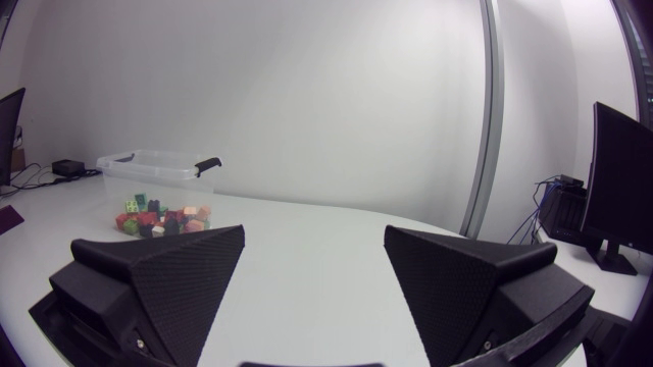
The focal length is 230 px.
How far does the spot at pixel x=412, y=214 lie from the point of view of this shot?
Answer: 84.6 centimetres
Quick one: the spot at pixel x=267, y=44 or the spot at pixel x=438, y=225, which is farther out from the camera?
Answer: The spot at pixel x=438, y=225
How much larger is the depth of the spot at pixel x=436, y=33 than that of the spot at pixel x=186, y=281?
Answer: 64.4 centimetres
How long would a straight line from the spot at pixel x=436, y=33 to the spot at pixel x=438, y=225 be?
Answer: 78.5 centimetres
